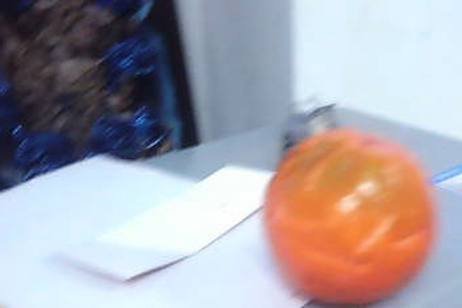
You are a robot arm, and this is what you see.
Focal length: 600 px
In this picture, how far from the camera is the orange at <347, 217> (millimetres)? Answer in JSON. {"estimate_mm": 230}
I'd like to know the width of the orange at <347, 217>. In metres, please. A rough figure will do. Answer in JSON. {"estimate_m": 0.07}
